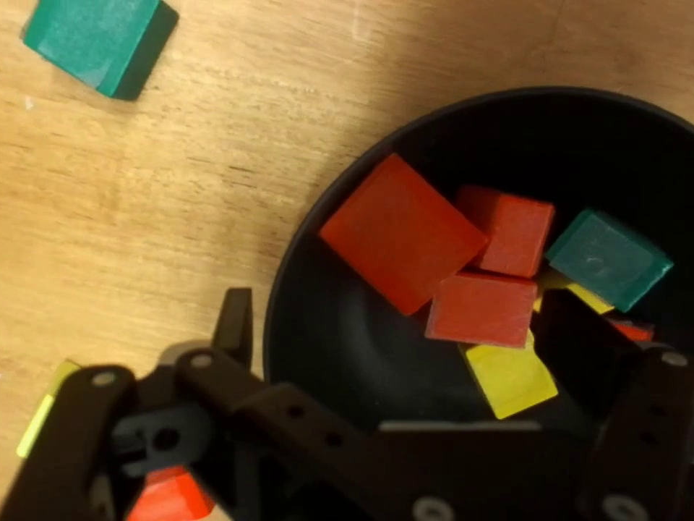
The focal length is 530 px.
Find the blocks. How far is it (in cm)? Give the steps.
Pixel: (481, 310)
Endpoints: (477, 344), (486, 274)
Span in the image = √((486 - 477)² + (344 - 274)²) = 71 px
Actual span ≈ 2.7 cm
Depth = focal length × actual span / span in the image = 530 × 2.7 / 71 = 20.2 cm
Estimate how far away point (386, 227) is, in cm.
18.9
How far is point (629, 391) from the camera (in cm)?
9.7
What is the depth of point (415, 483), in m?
0.07
